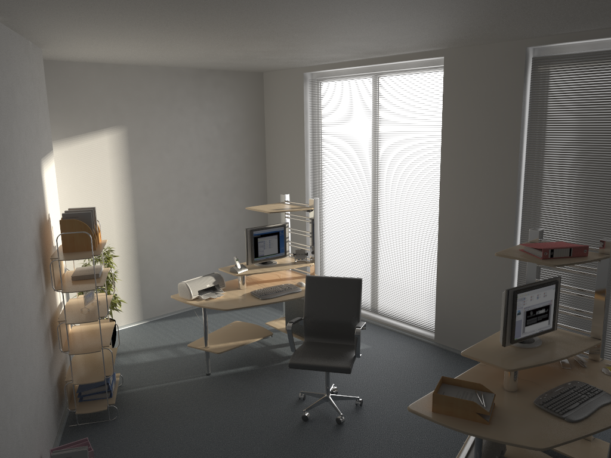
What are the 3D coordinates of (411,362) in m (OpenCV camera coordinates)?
(1.04, 1.32, 5.20)

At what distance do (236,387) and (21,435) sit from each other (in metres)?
1.97

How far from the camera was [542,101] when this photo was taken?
4.48 metres

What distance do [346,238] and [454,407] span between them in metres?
3.64

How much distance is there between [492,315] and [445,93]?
217 cm

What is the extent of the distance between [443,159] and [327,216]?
1880 millimetres

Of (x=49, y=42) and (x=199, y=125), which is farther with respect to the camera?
(x=199, y=125)

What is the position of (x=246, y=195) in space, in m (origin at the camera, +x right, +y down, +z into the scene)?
(-0.79, -0.46, 7.16)

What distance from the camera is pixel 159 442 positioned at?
3.97 metres

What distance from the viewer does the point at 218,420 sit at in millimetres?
4257

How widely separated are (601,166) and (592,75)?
72 centimetres

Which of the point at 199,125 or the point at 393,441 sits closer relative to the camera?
the point at 393,441

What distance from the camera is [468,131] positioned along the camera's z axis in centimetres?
496

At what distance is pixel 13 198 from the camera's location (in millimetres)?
3332

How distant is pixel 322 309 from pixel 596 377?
2.05m

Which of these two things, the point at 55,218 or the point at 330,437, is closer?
the point at 330,437

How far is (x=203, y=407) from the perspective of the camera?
446cm

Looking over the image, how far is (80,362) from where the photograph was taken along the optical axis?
14.7 feet

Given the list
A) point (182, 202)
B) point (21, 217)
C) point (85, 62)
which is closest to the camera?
point (21, 217)

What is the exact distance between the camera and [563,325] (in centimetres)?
372

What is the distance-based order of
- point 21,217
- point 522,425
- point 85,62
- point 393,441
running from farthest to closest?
point 85,62
point 393,441
point 21,217
point 522,425

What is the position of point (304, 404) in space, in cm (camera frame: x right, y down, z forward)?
(-1, 148, 448)

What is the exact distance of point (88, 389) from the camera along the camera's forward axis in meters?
4.31
